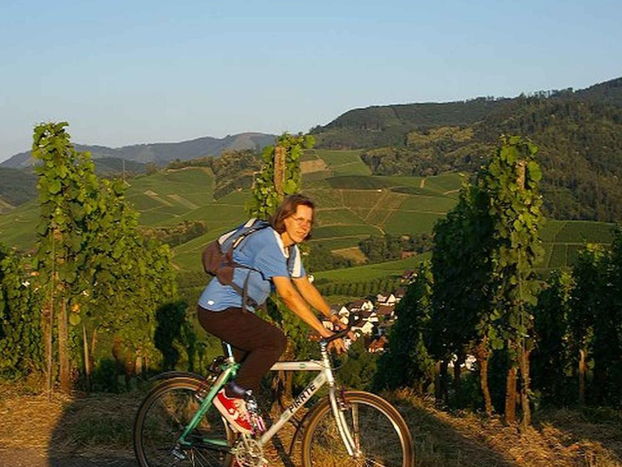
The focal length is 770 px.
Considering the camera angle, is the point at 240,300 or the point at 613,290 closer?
the point at 240,300

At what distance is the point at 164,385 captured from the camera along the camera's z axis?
17.4 feet

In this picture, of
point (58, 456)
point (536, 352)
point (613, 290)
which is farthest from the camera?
point (536, 352)

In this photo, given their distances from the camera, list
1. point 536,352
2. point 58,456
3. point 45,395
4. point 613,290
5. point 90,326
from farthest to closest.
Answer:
point 536,352 > point 613,290 > point 90,326 > point 45,395 > point 58,456

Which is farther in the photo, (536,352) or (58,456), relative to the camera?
(536,352)

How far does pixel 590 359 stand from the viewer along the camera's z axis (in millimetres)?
18650

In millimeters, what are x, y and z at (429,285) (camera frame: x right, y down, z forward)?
(3061, 1342, 19761)

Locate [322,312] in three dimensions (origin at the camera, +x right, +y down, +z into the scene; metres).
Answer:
(0.08, 0.52, 5.02)

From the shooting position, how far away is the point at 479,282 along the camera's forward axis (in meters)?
11.8

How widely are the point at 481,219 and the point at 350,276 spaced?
55.6m

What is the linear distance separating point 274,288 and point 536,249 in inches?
225

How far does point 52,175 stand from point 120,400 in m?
3.20

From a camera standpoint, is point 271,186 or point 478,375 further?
point 478,375

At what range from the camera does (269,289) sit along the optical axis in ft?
16.2

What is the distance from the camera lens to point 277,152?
382 inches

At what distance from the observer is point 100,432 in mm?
6362

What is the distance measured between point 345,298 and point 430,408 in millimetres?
51913

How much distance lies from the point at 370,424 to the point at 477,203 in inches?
289

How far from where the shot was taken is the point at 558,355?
19.7m

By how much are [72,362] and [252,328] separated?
9.63 metres

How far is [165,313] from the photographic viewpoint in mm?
18747

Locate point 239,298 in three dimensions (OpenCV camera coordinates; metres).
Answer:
(-0.46, 0.42, 4.89)

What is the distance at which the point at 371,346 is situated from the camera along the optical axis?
1519 inches
